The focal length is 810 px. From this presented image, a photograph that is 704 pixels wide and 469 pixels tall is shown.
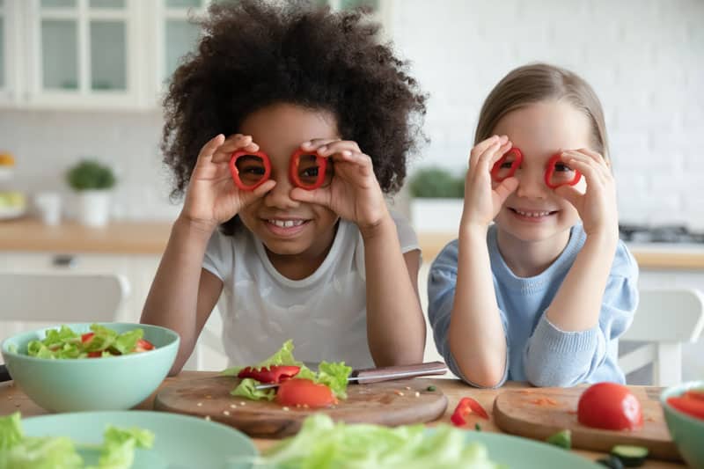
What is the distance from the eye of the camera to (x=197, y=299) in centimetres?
158

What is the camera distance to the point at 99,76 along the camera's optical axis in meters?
3.29

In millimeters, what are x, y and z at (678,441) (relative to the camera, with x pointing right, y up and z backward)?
(317, -201, -783)

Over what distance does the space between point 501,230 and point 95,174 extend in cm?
242

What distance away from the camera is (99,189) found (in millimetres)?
3494

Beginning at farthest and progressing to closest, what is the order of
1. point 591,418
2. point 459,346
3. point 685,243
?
point 685,243 > point 459,346 > point 591,418

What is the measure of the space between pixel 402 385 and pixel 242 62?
2.36ft

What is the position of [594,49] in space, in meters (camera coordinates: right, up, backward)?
(1.01, 0.77, -3.35)

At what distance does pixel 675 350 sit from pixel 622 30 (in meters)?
2.09

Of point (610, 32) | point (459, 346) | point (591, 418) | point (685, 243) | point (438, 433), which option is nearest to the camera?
point (438, 433)

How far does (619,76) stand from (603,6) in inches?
11.6

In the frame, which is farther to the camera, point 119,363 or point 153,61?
point 153,61

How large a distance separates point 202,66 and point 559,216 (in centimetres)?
74

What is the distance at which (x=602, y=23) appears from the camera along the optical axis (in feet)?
10.9

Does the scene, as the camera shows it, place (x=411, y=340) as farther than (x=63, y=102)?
No

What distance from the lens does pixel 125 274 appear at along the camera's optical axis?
2.96 meters

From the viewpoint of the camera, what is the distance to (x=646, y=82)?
3.35m

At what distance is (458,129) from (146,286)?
146cm

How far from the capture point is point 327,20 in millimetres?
1552

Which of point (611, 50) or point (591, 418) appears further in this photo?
point (611, 50)

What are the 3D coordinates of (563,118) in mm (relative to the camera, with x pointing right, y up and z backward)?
(357, 196, -1360)

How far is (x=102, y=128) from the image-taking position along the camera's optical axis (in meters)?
3.62

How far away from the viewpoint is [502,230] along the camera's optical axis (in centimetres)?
152
